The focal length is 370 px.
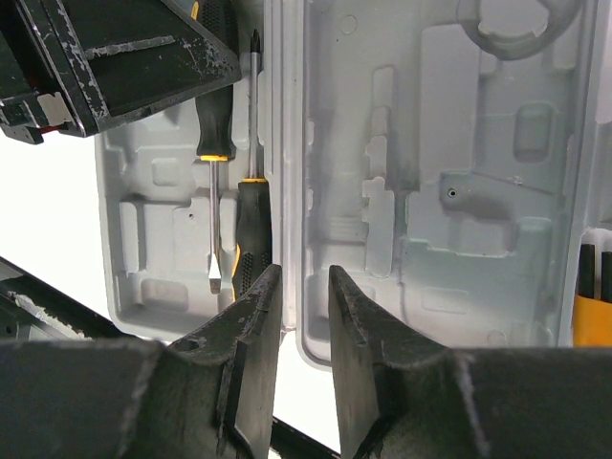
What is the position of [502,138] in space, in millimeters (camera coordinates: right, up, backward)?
(84, 40, -162)

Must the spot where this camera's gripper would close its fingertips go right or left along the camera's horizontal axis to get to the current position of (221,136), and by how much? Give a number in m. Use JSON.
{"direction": "left", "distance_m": 0.044}

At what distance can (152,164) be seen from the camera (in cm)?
23.0

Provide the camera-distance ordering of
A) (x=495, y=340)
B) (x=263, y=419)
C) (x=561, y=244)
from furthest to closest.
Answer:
(x=495, y=340) → (x=561, y=244) → (x=263, y=419)

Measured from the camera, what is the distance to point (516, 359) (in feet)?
0.109

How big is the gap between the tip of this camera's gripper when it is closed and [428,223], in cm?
6.4

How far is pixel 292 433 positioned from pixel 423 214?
161mm

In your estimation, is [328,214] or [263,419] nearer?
[263,419]

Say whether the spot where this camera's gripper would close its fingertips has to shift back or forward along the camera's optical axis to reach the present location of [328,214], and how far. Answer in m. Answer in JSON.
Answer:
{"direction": "forward", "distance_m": 0.047}

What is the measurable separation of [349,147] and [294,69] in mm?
46

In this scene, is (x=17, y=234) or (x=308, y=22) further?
(x=17, y=234)

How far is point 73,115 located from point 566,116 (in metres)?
0.187

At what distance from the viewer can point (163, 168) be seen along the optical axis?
0.749 feet

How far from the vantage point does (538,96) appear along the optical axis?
0.513ft

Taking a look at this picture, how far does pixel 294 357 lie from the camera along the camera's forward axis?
222 millimetres

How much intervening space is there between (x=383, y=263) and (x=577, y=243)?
7.9 cm

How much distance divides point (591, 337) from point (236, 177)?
186 millimetres

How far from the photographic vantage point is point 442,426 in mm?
35

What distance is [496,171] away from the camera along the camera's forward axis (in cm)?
16.4

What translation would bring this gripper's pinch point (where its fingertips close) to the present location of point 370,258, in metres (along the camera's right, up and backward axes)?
(0.032, 0.003, -0.032)

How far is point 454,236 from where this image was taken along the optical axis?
0.547ft

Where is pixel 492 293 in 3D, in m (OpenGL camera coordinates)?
(0.086, -0.030, -0.174)

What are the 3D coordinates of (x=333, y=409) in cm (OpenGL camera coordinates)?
(1.4, -10.7, -22.1)

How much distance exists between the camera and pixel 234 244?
0.205 m

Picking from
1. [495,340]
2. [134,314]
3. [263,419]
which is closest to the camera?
[263,419]

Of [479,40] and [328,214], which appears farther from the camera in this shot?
[328,214]

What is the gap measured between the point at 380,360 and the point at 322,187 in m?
0.141
